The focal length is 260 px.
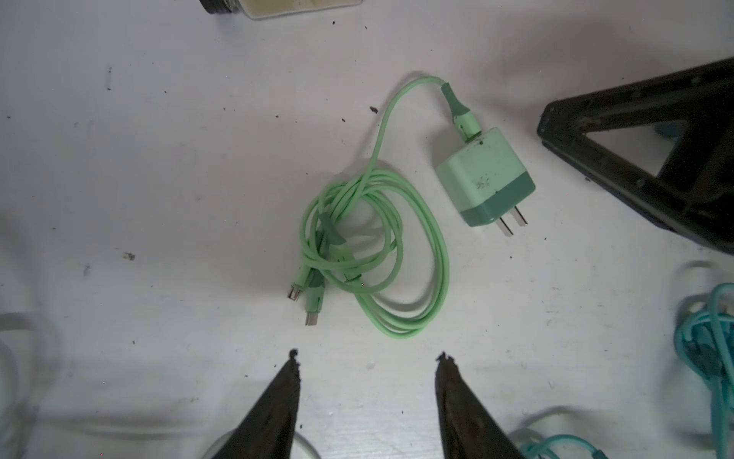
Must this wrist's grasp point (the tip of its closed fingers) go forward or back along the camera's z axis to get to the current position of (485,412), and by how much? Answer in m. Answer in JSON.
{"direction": "back", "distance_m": 0.025}

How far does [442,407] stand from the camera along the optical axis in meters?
0.086

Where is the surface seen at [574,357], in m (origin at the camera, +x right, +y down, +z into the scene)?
(0.138, 0.083, 0.170)

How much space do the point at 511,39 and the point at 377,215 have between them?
167 millimetres

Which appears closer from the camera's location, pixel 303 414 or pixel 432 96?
pixel 303 414

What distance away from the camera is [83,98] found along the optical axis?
16.5 centimetres

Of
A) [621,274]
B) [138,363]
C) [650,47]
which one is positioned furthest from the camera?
[650,47]

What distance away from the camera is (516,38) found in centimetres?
19.9

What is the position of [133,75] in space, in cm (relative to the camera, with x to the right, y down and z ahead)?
(-15.4, -9.2, 17.0)

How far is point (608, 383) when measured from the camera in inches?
6.69

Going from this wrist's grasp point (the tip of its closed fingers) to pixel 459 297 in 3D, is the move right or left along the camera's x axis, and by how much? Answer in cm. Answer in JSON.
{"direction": "right", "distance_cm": 6.2}

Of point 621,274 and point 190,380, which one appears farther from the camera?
point 621,274

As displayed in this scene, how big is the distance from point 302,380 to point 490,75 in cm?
23.5

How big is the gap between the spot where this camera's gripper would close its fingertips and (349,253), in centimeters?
6.7

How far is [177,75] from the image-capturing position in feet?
0.565

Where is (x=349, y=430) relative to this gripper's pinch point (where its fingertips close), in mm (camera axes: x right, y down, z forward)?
(-9, 64, 59)

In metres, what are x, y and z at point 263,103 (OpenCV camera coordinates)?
(-0.069, -0.077, 0.175)

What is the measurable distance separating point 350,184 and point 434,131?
7.2 centimetres

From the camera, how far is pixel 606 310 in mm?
176

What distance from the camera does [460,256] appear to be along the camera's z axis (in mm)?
172

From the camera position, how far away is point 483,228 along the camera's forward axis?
0.176 m

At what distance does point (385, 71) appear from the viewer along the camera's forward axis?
7.30 inches

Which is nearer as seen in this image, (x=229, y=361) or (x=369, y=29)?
(x=229, y=361)

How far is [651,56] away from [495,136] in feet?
0.581

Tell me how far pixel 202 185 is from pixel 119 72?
0.091 metres

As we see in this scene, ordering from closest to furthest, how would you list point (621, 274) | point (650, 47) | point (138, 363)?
point (138, 363)
point (621, 274)
point (650, 47)

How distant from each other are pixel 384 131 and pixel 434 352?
0.141 m
